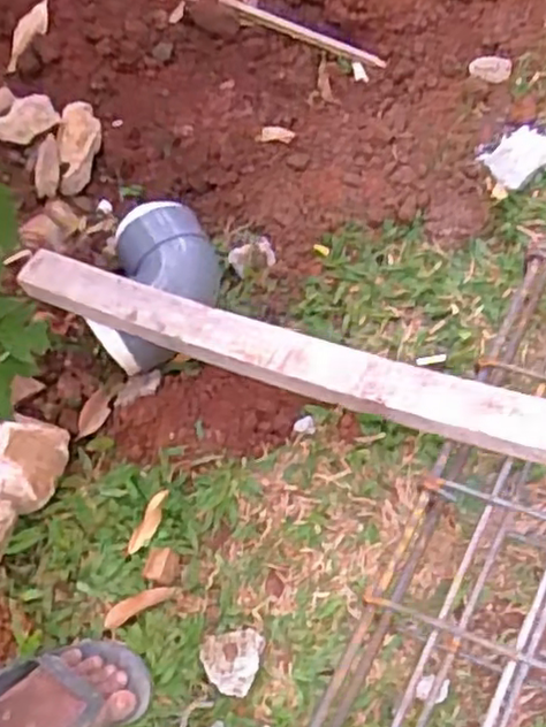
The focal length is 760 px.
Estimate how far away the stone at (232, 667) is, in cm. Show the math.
Edge pixels: (236, 629), (236, 698)
Real size ≈ 8.3 cm
Size in pixels = 698 - 629 = 69 px
Depth = focal length × real size / size in pixels = 760 × 8.3 / 69 = 91.4 cm
